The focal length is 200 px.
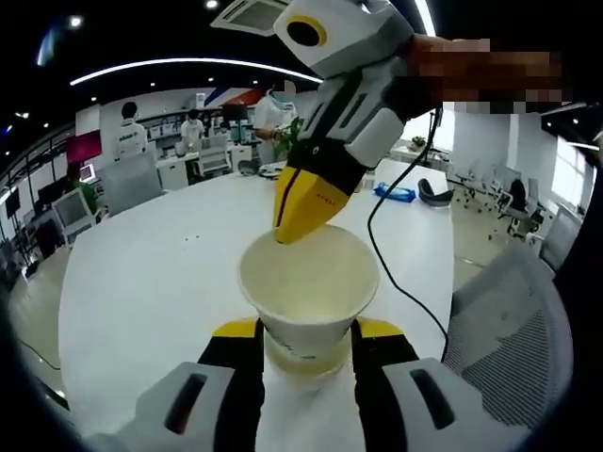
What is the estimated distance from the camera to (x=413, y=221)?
58.3 centimetres

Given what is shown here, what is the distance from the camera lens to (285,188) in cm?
12.5

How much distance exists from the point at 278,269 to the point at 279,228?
0.090 ft

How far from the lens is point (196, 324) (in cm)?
25.5

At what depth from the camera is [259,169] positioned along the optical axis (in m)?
1.176

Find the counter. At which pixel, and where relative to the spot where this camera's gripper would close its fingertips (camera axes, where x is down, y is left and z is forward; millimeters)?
(152, 283), offset (73, 326, 193)

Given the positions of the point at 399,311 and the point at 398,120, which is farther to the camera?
the point at 399,311

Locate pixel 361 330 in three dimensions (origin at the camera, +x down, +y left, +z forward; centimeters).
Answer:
(5.1, -2.7, 8.5)

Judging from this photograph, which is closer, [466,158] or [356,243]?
[356,243]

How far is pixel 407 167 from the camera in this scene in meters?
1.534

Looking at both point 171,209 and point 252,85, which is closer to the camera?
point 171,209

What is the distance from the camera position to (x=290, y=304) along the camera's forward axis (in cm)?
13.5

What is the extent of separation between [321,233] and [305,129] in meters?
0.077

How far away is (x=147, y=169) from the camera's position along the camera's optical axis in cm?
107.8

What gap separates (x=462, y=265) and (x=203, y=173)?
352.8 centimetres

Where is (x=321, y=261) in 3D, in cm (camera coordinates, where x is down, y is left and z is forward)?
(2.3, -1.0, 13.1)

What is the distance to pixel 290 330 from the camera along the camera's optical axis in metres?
0.077

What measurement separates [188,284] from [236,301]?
11.4 centimetres
